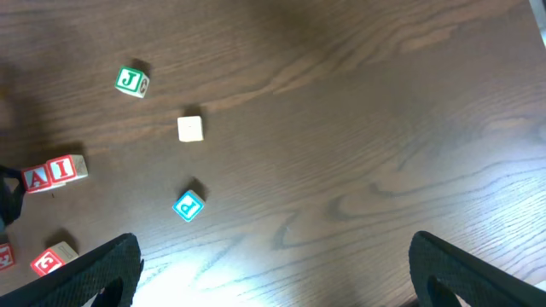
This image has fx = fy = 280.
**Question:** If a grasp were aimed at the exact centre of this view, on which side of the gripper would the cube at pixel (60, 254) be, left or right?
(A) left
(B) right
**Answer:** (A)

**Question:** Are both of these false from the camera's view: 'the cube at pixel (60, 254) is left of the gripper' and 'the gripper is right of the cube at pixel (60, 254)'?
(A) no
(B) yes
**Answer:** (A)

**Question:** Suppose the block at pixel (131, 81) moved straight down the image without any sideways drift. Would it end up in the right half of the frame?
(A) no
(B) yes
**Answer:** (A)

